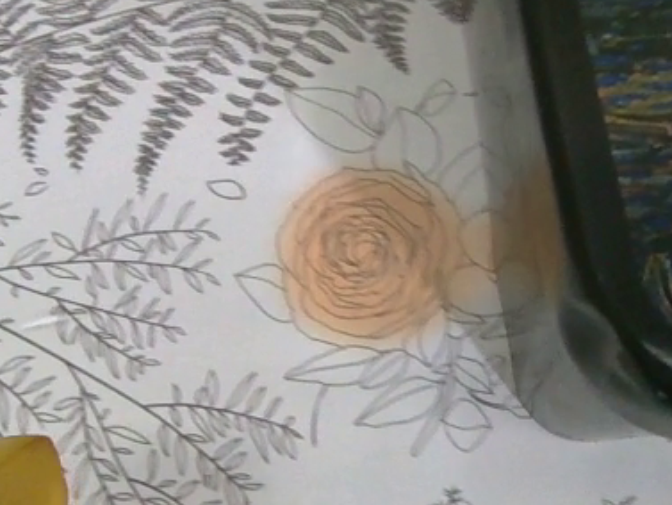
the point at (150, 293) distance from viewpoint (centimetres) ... 15.7
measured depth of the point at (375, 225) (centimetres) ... 15.3
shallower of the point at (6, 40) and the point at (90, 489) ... point at (90, 489)
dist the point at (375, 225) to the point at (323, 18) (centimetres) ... 5.7
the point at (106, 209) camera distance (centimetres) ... 16.5
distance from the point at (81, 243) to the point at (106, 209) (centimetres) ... 0.9
